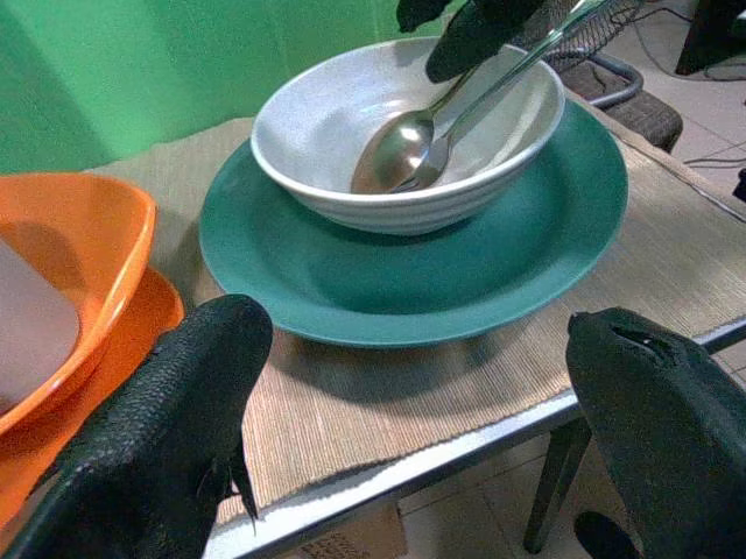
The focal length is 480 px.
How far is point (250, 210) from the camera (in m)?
0.271
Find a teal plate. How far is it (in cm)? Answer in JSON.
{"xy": [408, 262], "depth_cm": 25.0}
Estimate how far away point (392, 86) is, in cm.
29.3
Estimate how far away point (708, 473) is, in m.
0.060
